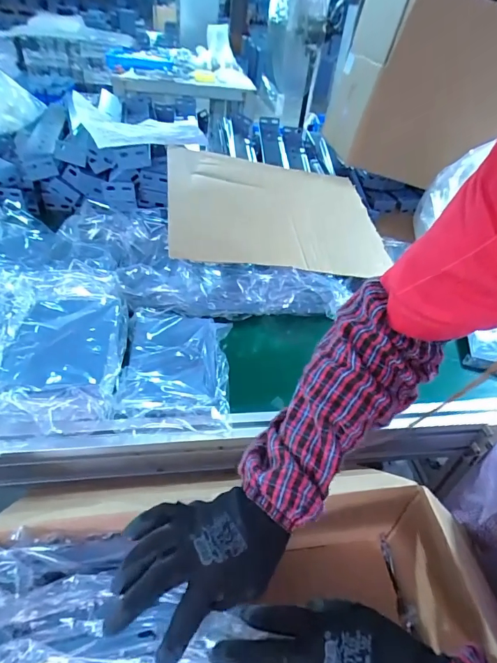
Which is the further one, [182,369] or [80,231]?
[80,231]

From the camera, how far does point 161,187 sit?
3.100ft

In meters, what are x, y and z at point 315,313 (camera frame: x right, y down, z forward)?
(0.126, -0.033, 0.765)

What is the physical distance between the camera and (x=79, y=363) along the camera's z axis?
523 millimetres

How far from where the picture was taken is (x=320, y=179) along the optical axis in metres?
0.99

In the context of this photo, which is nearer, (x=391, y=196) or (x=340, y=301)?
(x=340, y=301)

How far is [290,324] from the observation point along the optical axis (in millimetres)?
766

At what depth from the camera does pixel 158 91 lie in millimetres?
2522

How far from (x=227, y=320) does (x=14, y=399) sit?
35.8 cm

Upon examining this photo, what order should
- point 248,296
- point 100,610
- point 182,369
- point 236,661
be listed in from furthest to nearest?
point 248,296 → point 182,369 → point 100,610 → point 236,661

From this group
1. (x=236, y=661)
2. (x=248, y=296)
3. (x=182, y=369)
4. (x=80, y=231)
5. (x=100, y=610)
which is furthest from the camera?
(x=80, y=231)

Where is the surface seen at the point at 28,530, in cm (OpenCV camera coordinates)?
(-20.8, 18.9, 38.7)

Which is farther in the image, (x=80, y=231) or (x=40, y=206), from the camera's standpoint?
(x=40, y=206)

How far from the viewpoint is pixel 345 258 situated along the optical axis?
1041 mm

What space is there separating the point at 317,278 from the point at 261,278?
10.4 centimetres

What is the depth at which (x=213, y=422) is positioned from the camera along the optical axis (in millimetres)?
526

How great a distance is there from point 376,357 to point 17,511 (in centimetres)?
39.4

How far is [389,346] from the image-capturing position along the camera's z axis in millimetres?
350

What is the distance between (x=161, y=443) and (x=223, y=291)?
0.30 metres

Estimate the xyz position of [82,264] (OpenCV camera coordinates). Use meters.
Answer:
(-0.281, -0.113, 0.690)

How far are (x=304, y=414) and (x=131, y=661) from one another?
24.9 centimetres

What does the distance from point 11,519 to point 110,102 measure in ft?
4.26

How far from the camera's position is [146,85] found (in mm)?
2497
